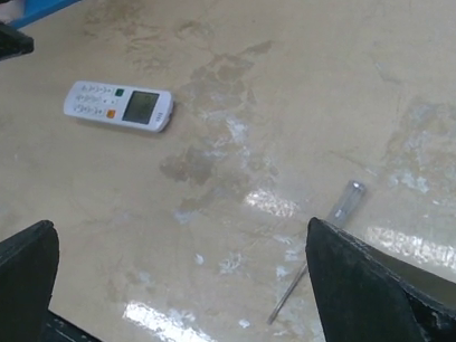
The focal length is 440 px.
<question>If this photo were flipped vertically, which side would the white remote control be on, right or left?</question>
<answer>left</answer>
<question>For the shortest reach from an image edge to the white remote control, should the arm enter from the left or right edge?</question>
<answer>left</answer>
